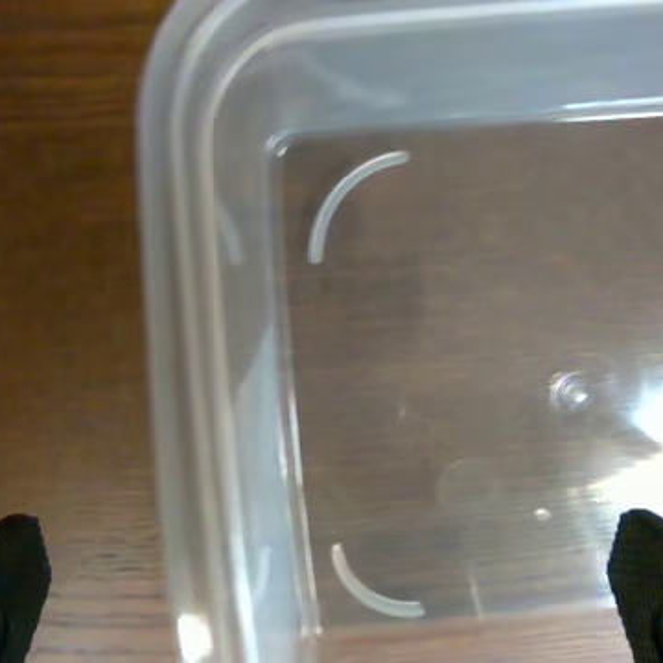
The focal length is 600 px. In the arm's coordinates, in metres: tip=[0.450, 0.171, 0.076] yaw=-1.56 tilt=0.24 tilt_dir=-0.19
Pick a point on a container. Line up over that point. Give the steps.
Container: at (529, 220)
Going straight down, the gripper lands at: (316, 383)
Error right in the picture ~ 0.061 m
Error up in the picture ~ 0.048 m
Picture right, in the arm's axes = (cos(yaw), sin(yaw)) = (cos(-1.56), sin(-1.56)) = (0.011, -1.000)
Picture up, in the arm's axes = (-sin(yaw), cos(yaw)) = (1.000, 0.011)
Move = error right * picture right + error up * picture up = 0.061 * (0.011, -1.000) + 0.048 * (1.000, 0.011) = (0.049, -0.060) m
New position = tip + move = (0.450, 0.171) + (0.049, -0.060) = (0.499, 0.111) m
Distance to move = sqrt(0.049**2 + (-0.060)**2) = 0.077 m
Lined up before the move (within 0.02 m)? 0.077 >= 0.02, so no
